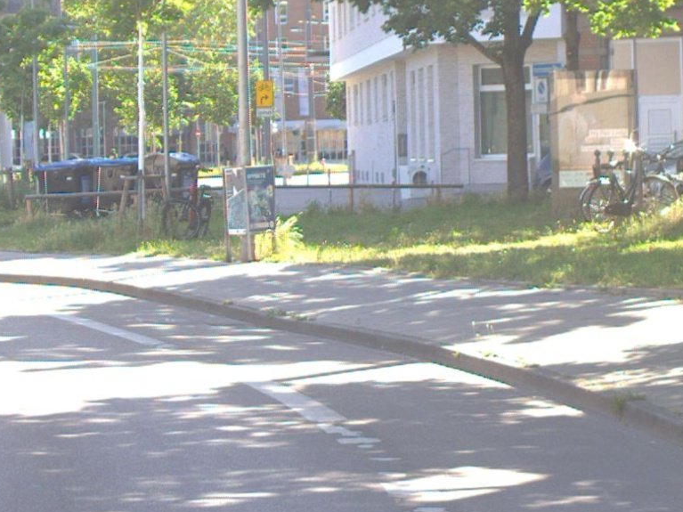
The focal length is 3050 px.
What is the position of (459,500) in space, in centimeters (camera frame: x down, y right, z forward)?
(109, 53, 1380)

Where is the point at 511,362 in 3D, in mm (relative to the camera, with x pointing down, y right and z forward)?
(791, 1264, 22848)

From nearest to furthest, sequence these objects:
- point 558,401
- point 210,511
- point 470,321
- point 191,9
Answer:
point 210,511 < point 558,401 < point 470,321 < point 191,9

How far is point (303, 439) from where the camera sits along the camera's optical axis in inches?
669

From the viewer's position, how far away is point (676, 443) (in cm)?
1697

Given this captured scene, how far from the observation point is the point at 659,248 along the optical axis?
112 feet

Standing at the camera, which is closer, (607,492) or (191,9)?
(607,492)

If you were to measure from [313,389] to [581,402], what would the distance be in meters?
1.92

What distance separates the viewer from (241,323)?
95.7ft

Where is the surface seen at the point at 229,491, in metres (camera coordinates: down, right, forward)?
(1.08, -0.52, 14.18)

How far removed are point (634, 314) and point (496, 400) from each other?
6051mm

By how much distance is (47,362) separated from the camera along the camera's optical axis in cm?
2358

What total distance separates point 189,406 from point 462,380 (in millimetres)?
2886

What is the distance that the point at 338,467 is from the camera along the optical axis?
609 inches

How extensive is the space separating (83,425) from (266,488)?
142 inches

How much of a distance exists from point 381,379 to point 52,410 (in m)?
3.57

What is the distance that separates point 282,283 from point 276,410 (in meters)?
15.1

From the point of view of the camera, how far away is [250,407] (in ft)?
63.5

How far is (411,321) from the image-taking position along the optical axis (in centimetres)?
2715

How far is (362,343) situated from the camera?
26.1 m

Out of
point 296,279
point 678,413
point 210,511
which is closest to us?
point 210,511

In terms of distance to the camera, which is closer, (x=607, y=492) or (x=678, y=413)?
(x=607, y=492)
